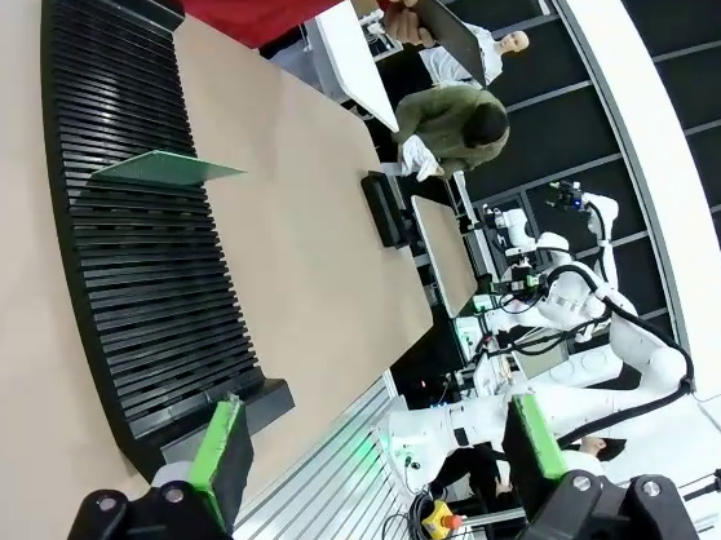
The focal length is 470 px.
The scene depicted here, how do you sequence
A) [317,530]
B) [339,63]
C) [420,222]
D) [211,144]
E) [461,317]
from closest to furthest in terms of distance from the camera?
[211,144], [317,530], [339,63], [420,222], [461,317]

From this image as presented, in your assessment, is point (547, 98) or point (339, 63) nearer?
point (339, 63)

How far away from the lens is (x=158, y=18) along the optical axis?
1.440 feet

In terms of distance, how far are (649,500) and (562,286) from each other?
1.183 meters

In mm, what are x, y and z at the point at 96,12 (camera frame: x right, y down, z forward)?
(-258, -249, 353)

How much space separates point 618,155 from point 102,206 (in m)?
5.112

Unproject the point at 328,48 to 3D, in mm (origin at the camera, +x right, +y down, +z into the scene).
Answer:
(-92, -615, 1202)

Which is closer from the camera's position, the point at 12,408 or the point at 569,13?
the point at 12,408

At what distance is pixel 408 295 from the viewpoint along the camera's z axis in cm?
110.6

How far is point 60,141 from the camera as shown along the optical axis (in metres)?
0.295

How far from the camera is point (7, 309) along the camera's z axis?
0.781 ft

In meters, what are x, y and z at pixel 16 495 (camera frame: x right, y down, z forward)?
(-0.204, 0.130, 0.197)

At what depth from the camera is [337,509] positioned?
78.0 centimetres

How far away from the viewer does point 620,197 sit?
173.30 inches

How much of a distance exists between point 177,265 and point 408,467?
2.776ft

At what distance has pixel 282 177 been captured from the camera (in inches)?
26.93

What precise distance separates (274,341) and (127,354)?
0.774 feet

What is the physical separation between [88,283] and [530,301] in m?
1.130

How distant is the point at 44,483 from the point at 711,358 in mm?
5535

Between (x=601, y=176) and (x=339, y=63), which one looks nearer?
(x=339, y=63)

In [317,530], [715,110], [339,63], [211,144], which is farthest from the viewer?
[715,110]

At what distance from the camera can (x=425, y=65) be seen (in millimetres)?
3051

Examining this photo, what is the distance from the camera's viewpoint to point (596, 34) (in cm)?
404.7
